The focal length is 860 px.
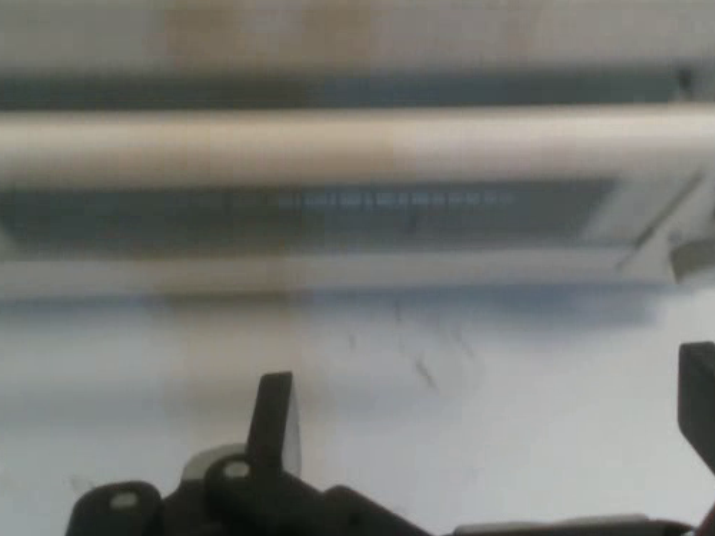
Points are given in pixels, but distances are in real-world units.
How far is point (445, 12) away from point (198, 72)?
99 millimetres

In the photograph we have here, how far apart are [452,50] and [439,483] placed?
30.2 centimetres

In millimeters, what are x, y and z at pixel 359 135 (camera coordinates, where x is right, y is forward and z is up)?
(1, 305, 47)

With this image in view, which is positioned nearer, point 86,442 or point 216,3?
point 216,3

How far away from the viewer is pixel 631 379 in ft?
1.885

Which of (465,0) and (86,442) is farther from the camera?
(86,442)

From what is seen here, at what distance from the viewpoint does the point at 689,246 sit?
0.507 meters

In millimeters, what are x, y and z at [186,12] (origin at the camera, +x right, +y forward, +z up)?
(-61, 306, 92)

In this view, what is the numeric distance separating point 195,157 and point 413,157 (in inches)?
3.05

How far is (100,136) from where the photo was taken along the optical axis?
28.8 centimetres

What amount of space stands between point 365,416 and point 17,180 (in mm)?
311

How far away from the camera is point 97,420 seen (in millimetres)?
546

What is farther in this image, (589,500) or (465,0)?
(589,500)

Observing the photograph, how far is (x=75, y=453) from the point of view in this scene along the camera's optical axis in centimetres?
53.7

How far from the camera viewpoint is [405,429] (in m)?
0.553

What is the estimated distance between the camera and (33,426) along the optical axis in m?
0.542

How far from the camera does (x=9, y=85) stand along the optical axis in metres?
0.340
